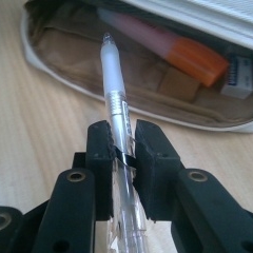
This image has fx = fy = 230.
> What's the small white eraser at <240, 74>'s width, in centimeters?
Approximately 2.0cm
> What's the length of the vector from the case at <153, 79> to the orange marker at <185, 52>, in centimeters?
Approximately 3.0cm
